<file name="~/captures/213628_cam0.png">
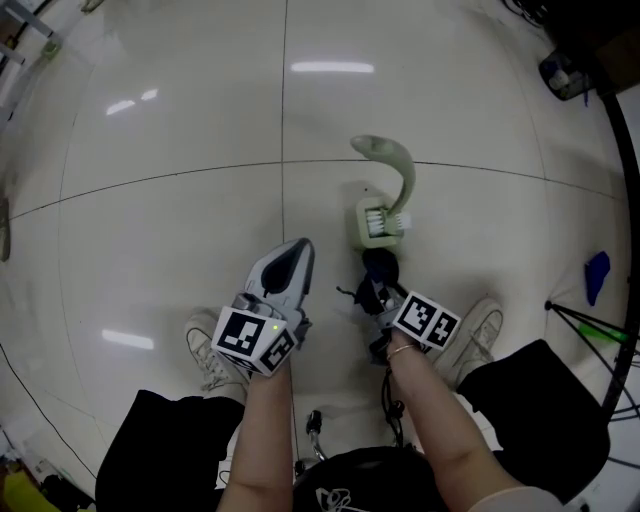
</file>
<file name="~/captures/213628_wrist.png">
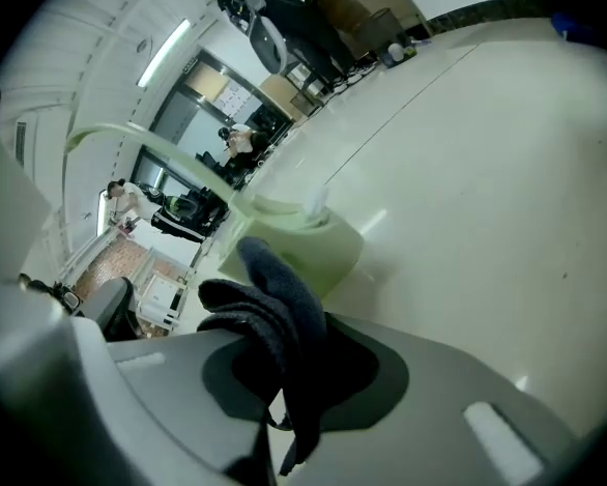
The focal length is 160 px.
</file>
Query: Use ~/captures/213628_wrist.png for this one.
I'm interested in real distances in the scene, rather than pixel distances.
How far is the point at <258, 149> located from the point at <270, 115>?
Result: It comes to 3.6 feet.
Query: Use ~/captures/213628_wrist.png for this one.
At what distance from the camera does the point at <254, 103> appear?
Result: Depth: 7.8 feet.
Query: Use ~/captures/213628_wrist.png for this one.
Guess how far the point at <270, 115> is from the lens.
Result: About 8.5 feet.
